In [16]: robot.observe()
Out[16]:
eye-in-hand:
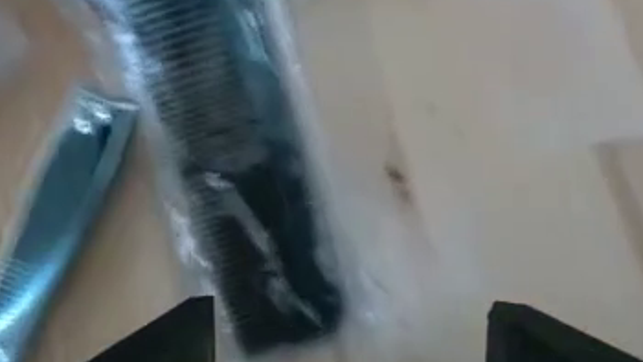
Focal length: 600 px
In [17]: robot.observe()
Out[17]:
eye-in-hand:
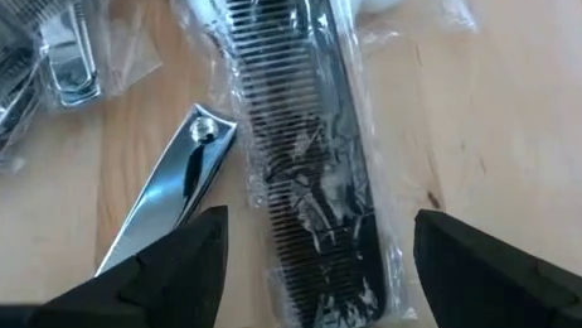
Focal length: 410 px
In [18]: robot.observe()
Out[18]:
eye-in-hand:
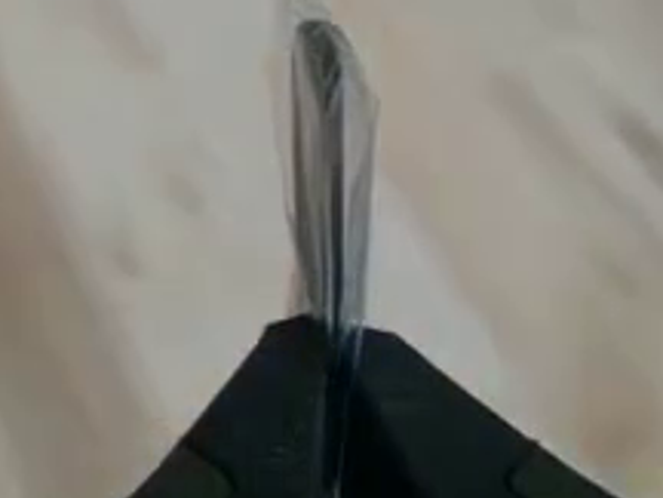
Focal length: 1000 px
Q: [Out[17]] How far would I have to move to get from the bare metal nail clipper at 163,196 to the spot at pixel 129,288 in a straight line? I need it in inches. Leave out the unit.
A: 2.1
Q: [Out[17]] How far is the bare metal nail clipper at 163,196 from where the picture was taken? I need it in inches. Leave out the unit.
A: 4.6
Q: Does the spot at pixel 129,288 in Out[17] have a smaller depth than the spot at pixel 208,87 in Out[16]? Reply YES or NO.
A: YES
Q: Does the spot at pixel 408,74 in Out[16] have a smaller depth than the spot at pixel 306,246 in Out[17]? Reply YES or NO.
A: NO
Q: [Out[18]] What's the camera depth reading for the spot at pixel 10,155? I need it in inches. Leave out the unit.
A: 11.5
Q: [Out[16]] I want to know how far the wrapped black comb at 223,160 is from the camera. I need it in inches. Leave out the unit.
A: 5.5
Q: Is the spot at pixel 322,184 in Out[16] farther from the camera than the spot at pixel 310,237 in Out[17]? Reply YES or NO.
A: YES
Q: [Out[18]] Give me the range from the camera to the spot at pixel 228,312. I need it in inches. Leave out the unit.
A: 11.1
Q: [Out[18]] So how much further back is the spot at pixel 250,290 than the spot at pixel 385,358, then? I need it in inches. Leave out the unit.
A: 7.4
